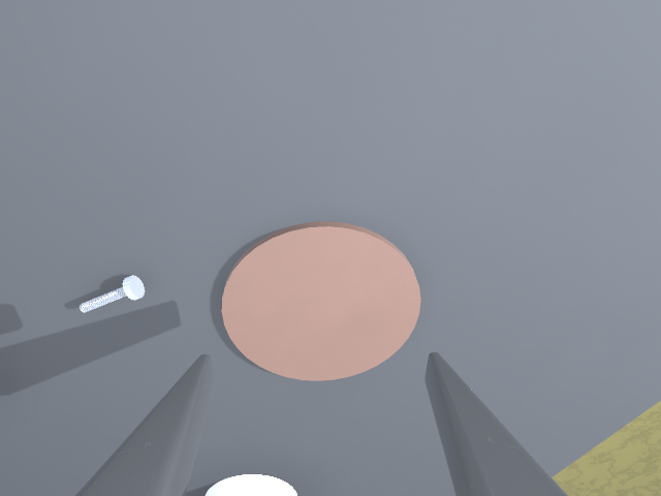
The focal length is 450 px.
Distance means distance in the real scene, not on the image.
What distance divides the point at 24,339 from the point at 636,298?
0.27 metres

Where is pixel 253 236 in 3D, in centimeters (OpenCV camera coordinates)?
(-3.0, -0.5, 17.6)

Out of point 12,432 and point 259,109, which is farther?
point 12,432

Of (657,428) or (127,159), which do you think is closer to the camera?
(127,159)

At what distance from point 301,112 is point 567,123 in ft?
0.31

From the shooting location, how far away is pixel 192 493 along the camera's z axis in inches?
10.50

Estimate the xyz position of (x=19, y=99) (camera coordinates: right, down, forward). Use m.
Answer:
(-0.099, -0.047, 0.143)

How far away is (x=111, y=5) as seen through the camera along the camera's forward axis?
0.430 ft

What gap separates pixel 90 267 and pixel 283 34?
0.12 meters

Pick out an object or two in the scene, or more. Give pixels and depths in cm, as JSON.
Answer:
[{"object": "coaster", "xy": [320, 301], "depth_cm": 19.0}, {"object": "bolt", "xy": [129, 288], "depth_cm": 17.4}]

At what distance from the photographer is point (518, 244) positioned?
186 mm

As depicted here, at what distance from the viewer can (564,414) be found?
0.819 ft

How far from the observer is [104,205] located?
0.17 m

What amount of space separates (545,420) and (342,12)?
23.4 centimetres

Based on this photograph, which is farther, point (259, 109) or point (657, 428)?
point (657, 428)

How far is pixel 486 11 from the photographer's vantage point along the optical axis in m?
0.14

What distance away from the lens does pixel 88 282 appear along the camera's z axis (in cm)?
18.2

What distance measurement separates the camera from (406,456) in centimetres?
26.1
